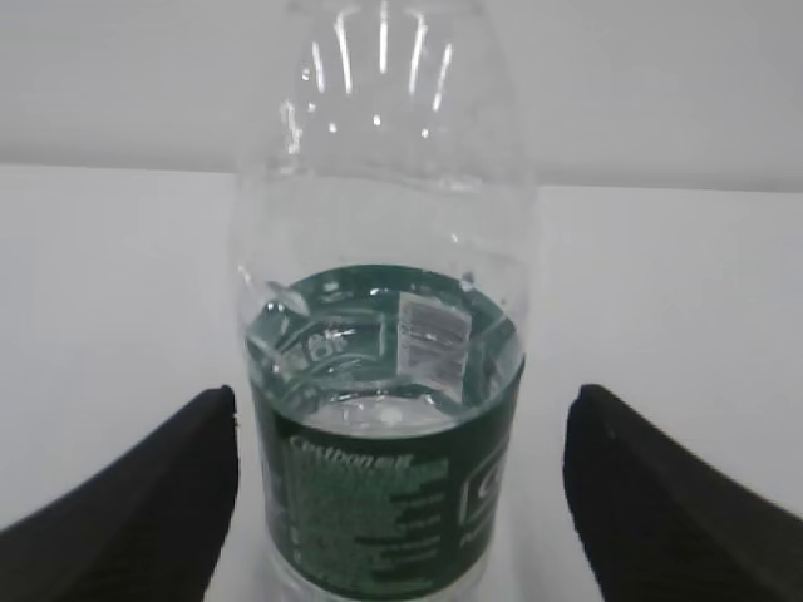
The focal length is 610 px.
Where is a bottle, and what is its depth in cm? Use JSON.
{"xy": [383, 216], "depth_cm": 34.2}
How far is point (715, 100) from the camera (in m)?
0.373
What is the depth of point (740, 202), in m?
0.368
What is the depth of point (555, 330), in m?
0.261
